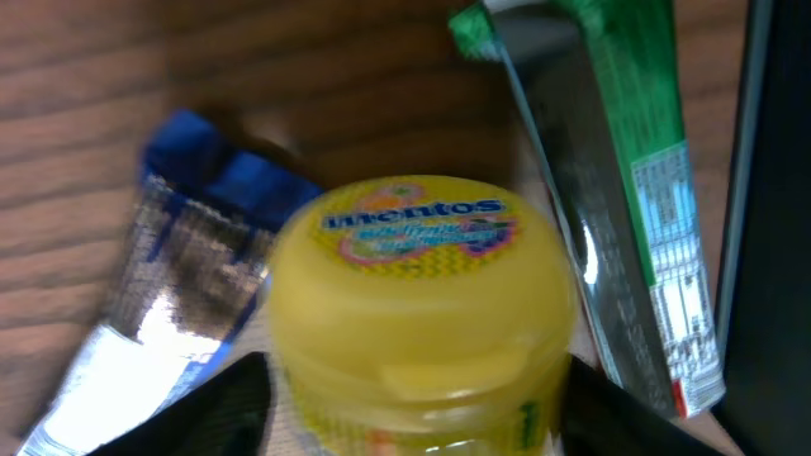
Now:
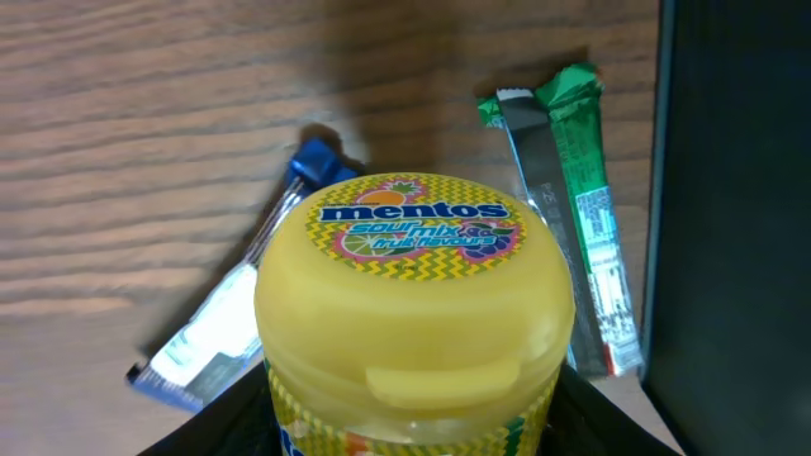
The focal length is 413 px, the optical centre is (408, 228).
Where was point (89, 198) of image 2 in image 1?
out of view
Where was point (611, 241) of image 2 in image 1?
[688, 231]
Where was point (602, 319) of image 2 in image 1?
[671, 348]
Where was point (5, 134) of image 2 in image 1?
out of view
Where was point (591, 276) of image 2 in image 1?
[654, 289]
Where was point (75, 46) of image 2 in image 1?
out of view
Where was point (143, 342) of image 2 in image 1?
[17, 426]
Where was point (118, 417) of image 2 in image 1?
out of view
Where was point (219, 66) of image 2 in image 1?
out of view
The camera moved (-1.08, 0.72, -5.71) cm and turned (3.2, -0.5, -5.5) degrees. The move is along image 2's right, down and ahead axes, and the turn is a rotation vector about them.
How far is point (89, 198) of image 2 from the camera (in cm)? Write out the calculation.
Same point in image 1: out of view, so can't triangulate
Estimated depth ≈ 15.9 cm
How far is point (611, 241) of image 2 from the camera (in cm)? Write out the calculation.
Same point in image 1: (688, 231)
Lens distortion: small
With the camera's turn undone = (688, 231) rotated by (-3.2, 0.5, 5.5) degrees = (692, 281)
Shift in x = 692 - 611 = 81 px
Pixels from centre = 692 - 408 = 284 px
Depth = (focal length × move right - pixels from centre × move ahead) / shift = (413 × (-1.08) - 284 × (-5.71)) / 81 = (-446.04 - (-1621.64)) / 81 = 1175.6 / 81 = 14.5 cm
